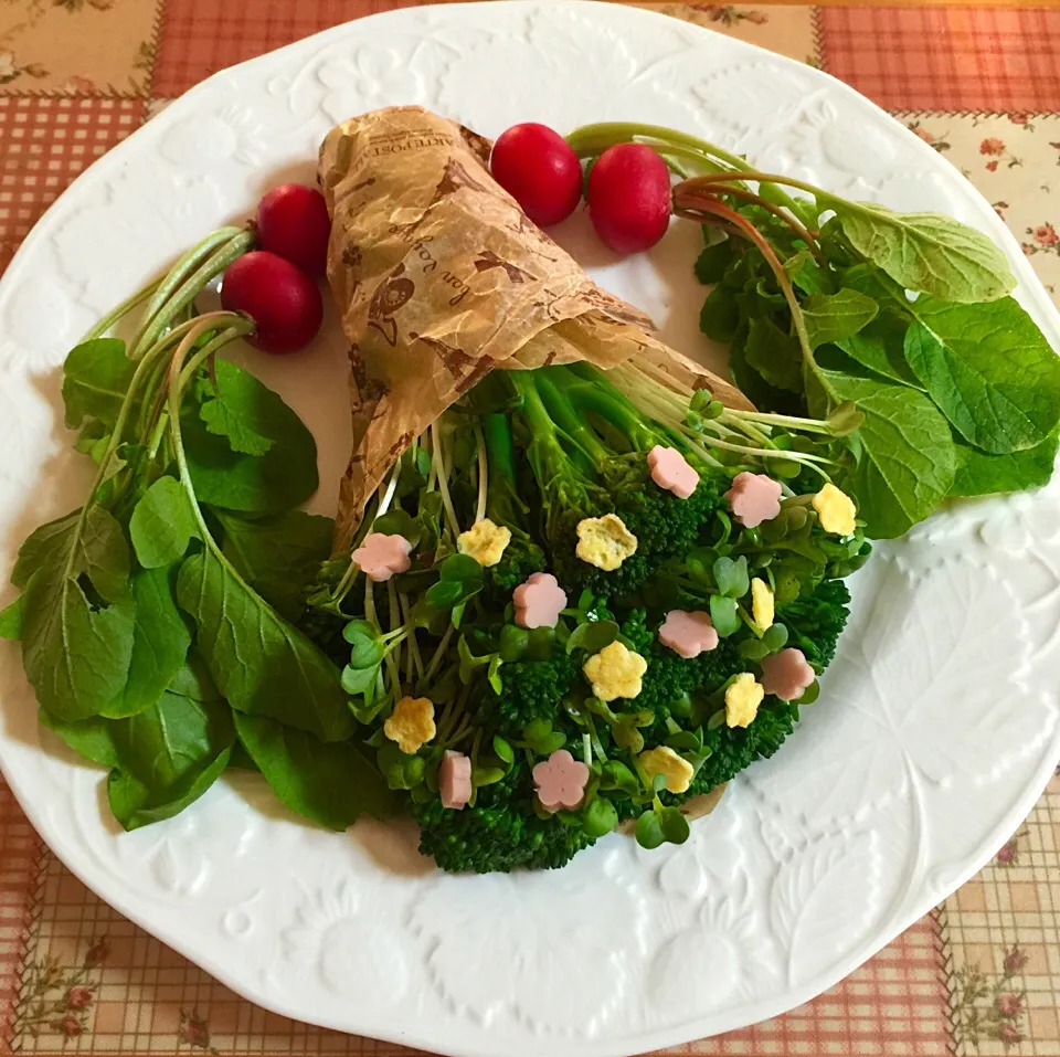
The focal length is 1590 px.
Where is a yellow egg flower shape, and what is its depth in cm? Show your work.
Pixel: (615, 672)
Edge pixels: (585, 676), (647, 667)
Span in the image = √((647 - 585)² + (676 - 667)²) = 63 px
Physical span ≈ 1.6 cm
Depth = focal length × physical span / span in the image = 1590 × 1.6 / 63 = 40.4 cm
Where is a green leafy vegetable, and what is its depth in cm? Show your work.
Pixel: (75, 622)
Edge pixels: (69, 717), (91, 507)
Span in the image = √((91 - 69)² + (717 - 507)²) = 211 px
Physical span ≈ 5.8 cm
Depth = focal length × physical span / span in the image = 1590 × 5.8 / 211 = 43.7 cm
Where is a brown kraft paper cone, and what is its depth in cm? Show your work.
Pixel: (452, 288)
Edge pixels: (332, 129), (730, 404)
Span in the image = √((730 - 332)² + (404 - 129)²) = 484 px
Physical span ≈ 13.9 cm
Depth = focal length × physical span / span in the image = 1590 × 13.9 / 484 = 45.7 cm
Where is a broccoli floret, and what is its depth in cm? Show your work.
Pixel: (498, 830)
Edge pixels: (421, 830), (593, 841)
Span in the image = √((593 - 421)² + (841 - 830)²) = 172 px
Physical span ≈ 4.6 cm
Depth = focal length × physical span / span in the image = 1590 × 4.6 / 172 = 42.5 cm
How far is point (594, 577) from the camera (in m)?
0.414
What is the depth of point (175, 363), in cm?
46.0
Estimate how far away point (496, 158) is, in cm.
50.9
